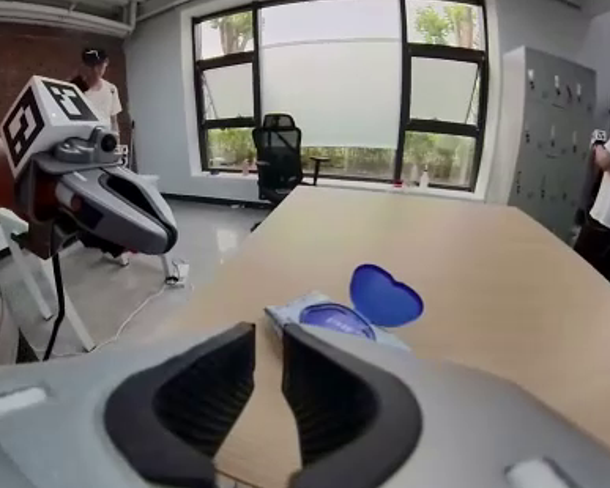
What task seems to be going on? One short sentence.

A gripper seems to be handling a pack with a blue lid on a table.

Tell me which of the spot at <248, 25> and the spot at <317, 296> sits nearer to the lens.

spot at <317, 296>

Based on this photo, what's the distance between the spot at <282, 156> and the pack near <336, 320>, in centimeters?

227

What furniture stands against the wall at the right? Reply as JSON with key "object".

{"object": "grey lockers"}

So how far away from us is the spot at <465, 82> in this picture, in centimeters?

213

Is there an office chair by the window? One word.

Yes

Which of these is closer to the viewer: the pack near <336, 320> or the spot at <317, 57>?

pack near <336, 320>

